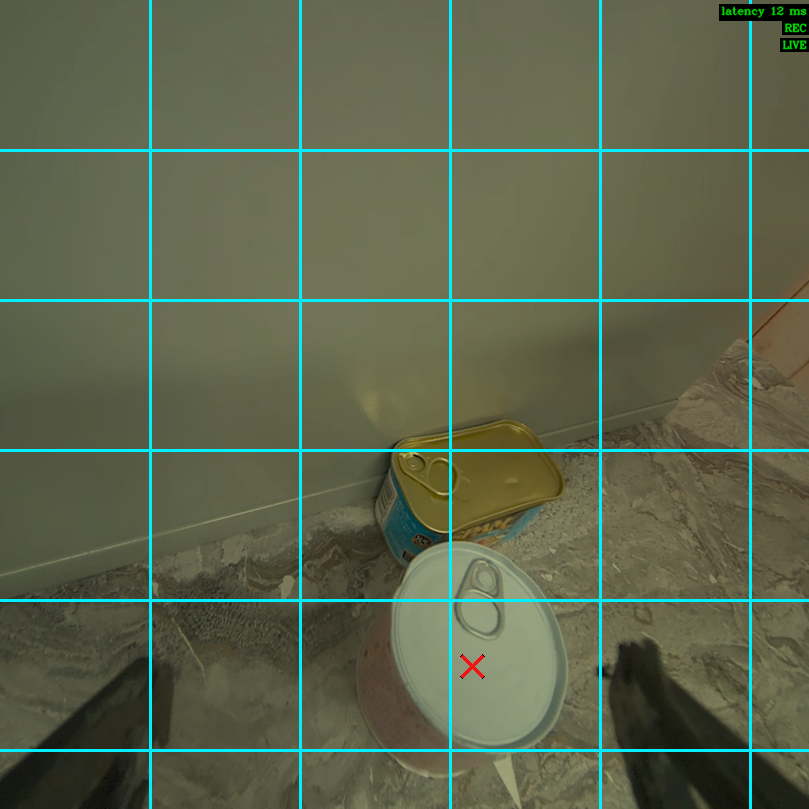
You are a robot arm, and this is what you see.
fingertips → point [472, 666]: 9.7cm
